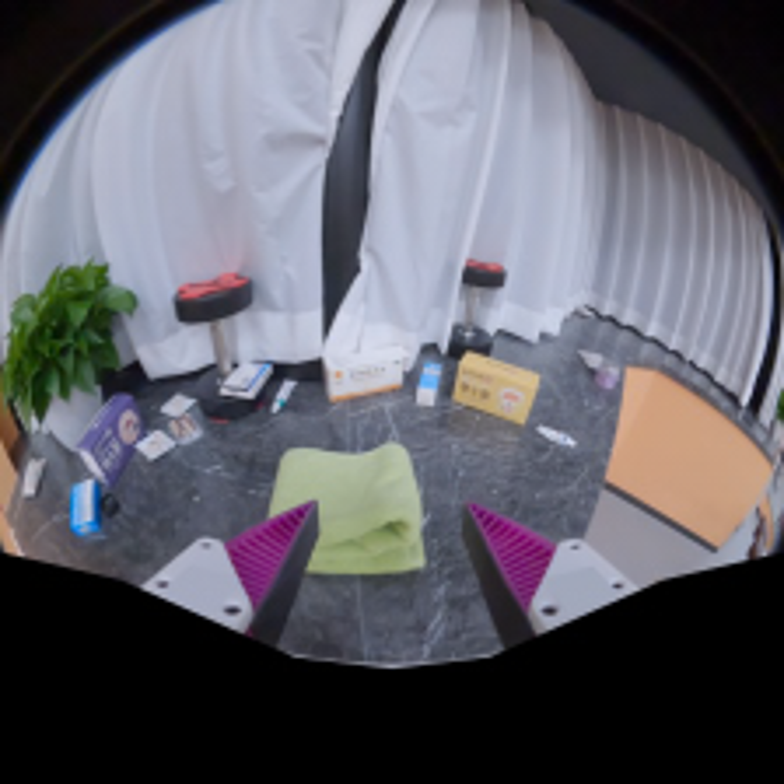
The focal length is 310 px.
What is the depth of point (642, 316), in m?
1.312
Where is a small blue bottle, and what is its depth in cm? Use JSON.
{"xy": [432, 372], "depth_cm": 68.5}
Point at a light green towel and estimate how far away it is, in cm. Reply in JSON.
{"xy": [351, 505], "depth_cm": 36.8}
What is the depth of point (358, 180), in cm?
48.1
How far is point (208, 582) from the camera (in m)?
0.069
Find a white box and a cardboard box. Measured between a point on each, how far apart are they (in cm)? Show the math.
White box: pixel (369, 372), depth ≈ 64.2 cm
Cardboard box: pixel (498, 386), depth ≈ 60.2 cm
Offset across the image ≈ 26.8 cm
Depth offset = 64.2 − 60.2 = 4.0 cm
Straight-line distance = √(offset across the image² + depth offset²) = √(26.8² + 4.0²) = 27.1 cm
